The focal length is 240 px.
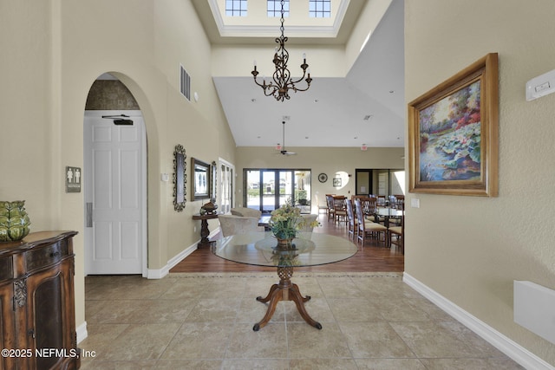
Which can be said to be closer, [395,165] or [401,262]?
[401,262]

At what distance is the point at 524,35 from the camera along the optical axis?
1.77 m

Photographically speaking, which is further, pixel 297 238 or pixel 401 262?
pixel 401 262

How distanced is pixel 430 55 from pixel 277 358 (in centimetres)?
345

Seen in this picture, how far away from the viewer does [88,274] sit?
3.45 meters

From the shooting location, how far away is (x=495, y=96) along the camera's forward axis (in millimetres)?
1952

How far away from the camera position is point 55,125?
1860mm

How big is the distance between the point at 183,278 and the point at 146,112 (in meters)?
2.37

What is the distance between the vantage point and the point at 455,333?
2.16 metres

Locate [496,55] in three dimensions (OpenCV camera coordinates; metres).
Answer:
(1.77, -1.05, 1.95)

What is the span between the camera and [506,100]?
74.5 inches

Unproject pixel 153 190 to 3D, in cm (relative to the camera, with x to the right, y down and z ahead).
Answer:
(-177, 7, 343)

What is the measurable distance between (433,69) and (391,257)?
10.3ft

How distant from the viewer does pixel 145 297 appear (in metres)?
2.84

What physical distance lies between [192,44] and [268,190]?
700 cm

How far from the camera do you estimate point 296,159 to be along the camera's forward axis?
11023 millimetres

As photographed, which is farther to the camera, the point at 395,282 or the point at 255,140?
the point at 255,140

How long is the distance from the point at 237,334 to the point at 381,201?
7.33 m

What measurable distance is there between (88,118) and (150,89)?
3.21 ft

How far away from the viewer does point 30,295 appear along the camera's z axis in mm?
1409

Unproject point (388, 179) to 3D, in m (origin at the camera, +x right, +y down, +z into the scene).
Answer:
(5.21, -0.24, 11.26)

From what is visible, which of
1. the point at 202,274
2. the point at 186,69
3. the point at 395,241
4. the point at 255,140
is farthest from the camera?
the point at 255,140

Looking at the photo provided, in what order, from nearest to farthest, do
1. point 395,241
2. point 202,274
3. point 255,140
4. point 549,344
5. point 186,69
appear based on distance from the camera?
1. point 549,344
2. point 202,274
3. point 186,69
4. point 395,241
5. point 255,140
